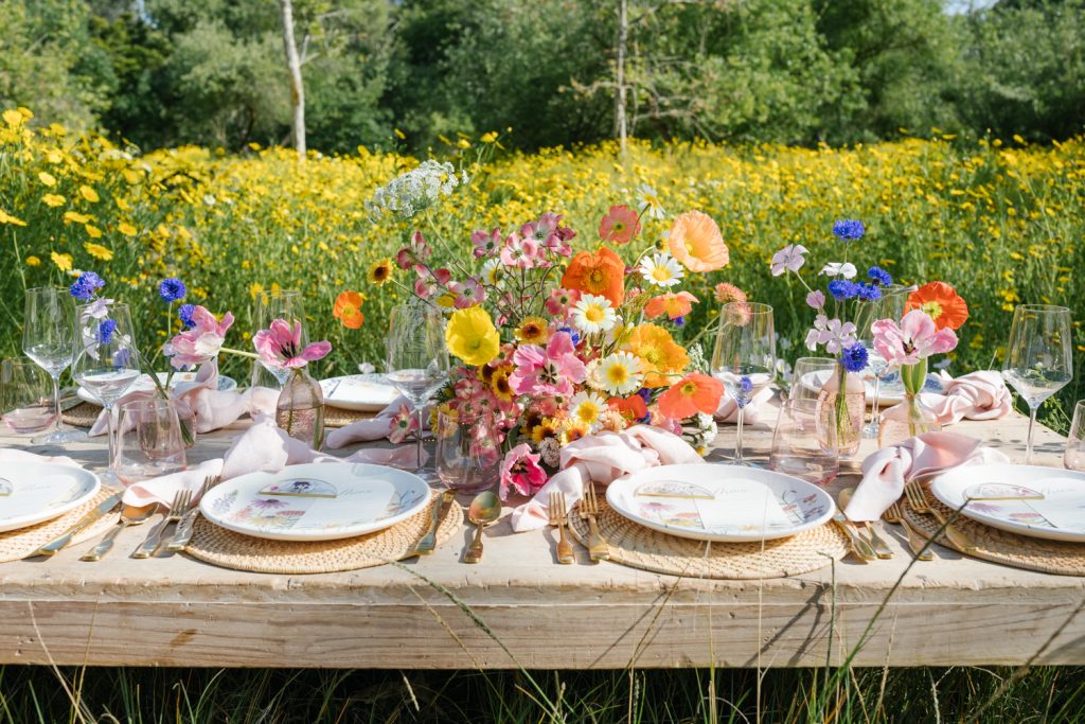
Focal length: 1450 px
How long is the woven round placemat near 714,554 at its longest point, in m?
0.30 m.
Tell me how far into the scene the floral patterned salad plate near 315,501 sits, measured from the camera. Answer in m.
1.78 m.
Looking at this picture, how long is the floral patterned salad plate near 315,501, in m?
0.28 m.
